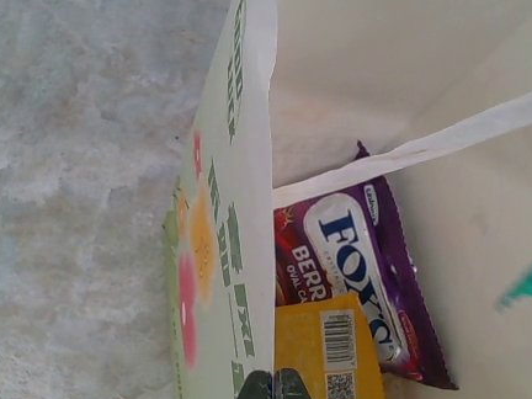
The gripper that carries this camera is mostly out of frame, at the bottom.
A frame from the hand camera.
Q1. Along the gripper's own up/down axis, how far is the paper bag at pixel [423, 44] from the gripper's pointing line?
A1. Up 4.5 centimetres.

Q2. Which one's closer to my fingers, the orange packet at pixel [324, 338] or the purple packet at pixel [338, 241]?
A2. The orange packet.

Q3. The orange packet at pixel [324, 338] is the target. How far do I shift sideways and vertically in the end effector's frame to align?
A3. Right 2.8 centimetres; down 9.1 centimetres.

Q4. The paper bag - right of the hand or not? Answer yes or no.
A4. Yes.

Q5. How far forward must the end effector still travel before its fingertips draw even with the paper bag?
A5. 17.8 centimetres.

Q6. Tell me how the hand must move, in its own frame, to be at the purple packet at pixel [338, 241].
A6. Right 3.8 centimetres; down 5.9 centimetres; forward 16.9 centimetres.

